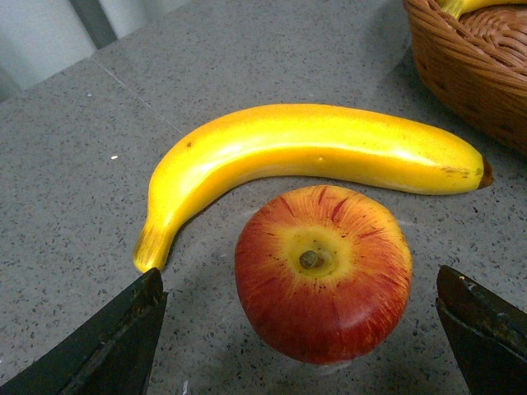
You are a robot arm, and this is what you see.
Query: Estimate the position of the apple with respect to the gripper's fingertips: three numbers x, y, z in centimetres, camera axes x right, y down, z forward.
Result: (1.2, -0.2, 1.4)
